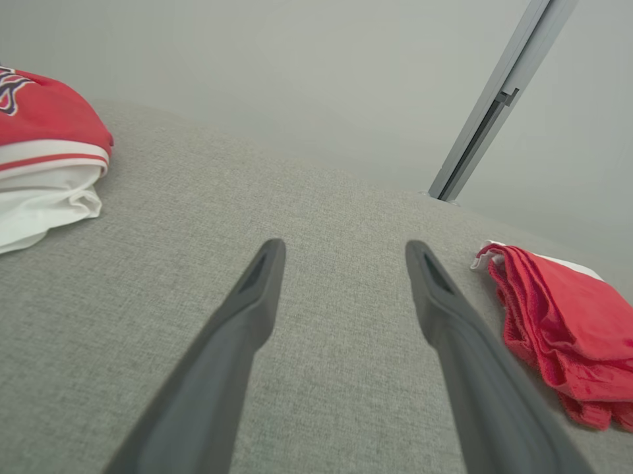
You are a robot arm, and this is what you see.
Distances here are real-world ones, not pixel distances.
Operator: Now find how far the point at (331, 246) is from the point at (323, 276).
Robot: About 3.6 centimeters apart.
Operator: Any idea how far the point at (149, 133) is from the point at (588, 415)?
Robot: The distance is about 43.7 centimeters.
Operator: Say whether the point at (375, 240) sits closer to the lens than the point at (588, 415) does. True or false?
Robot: false
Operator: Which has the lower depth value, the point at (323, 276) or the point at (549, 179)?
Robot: The point at (323, 276) is nearer.
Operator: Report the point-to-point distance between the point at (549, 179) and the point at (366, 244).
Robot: Roughly 61.4 centimeters.
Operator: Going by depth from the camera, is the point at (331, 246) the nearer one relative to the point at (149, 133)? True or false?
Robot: true
